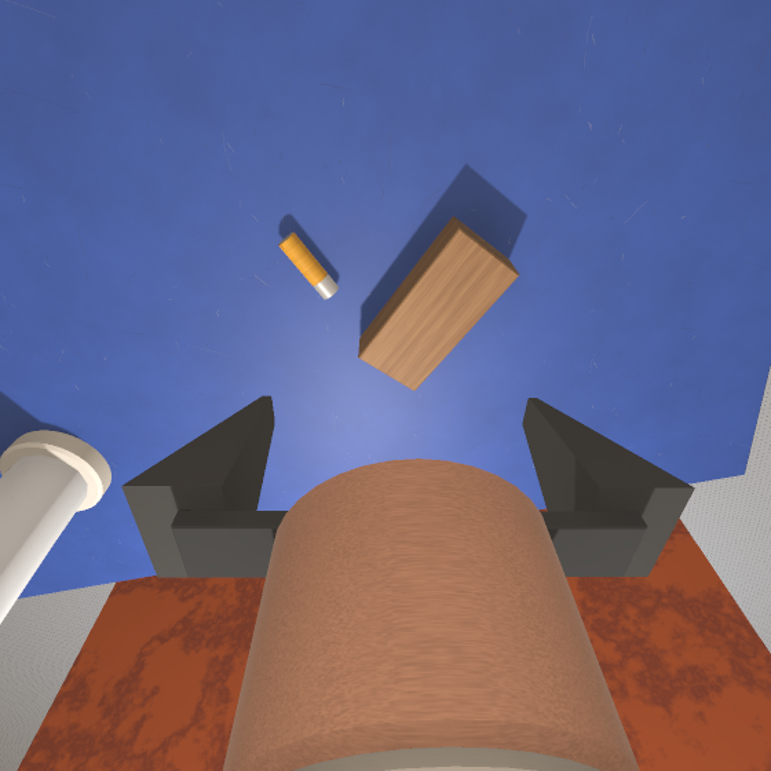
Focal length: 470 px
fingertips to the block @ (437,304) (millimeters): 162
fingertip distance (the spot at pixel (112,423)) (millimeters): 352
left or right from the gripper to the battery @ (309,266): left
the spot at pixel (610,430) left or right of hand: right
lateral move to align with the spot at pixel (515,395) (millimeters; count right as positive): 111
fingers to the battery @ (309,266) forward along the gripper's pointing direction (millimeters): 176
